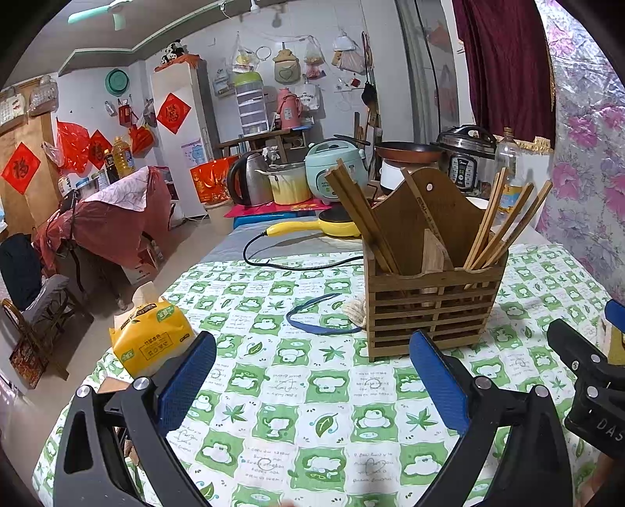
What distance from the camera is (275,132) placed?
1741 millimetres

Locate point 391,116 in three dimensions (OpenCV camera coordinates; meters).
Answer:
(0.696, -1.338, 1.767)

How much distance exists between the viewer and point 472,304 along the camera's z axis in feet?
0.685

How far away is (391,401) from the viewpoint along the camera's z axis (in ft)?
0.678

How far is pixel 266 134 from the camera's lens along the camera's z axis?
5.791 ft

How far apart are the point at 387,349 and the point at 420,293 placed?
7.8cm

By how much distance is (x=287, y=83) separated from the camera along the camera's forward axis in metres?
1.782

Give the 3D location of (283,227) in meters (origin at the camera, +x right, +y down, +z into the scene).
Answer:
(-0.075, -0.097, 0.598)

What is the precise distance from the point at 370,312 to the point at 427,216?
11.2 centimetres

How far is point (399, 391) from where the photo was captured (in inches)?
8.48

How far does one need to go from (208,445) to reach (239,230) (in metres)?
0.719

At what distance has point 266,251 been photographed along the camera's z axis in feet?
1.900

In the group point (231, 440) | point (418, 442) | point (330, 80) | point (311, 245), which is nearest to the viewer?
point (418, 442)

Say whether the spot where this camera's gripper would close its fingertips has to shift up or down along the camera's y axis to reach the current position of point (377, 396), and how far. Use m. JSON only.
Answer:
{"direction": "down", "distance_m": 0.100}

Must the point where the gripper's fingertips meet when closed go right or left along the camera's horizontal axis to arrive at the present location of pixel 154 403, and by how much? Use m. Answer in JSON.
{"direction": "left", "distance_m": 0.050}

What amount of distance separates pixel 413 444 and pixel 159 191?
2030 mm

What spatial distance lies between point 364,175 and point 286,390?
748 mm

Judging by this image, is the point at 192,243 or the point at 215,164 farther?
the point at 192,243

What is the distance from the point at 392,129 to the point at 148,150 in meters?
2.691

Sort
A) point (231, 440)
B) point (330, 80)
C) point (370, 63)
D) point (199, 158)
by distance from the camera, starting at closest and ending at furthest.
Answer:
point (231, 440)
point (370, 63)
point (330, 80)
point (199, 158)

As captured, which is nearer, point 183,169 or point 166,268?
point 166,268

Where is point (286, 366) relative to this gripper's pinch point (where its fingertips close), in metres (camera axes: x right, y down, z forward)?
(-0.032, 0.084, 0.135)

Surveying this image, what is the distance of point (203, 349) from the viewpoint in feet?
0.298

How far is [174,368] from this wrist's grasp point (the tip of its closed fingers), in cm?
7.8

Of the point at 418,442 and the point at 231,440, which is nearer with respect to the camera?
the point at 418,442

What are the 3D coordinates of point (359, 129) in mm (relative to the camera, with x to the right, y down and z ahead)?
(442, -1305, 2007)

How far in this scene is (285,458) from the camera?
16.5 centimetres
